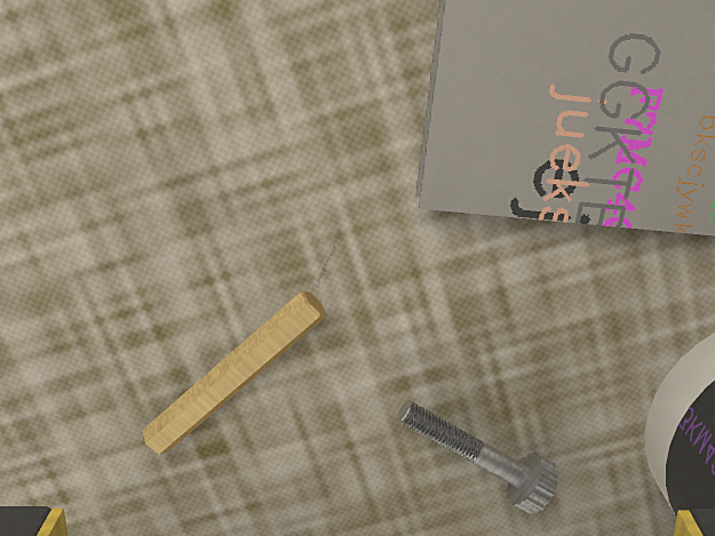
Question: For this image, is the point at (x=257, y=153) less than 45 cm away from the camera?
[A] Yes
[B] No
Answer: A

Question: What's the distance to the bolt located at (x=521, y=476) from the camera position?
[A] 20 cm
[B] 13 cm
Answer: A

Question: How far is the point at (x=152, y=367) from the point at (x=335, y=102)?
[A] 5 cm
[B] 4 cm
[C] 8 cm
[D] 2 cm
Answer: C

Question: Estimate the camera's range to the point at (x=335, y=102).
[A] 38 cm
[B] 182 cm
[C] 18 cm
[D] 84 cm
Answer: C

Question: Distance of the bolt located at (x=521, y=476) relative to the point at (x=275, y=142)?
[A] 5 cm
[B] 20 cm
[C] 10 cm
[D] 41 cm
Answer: C

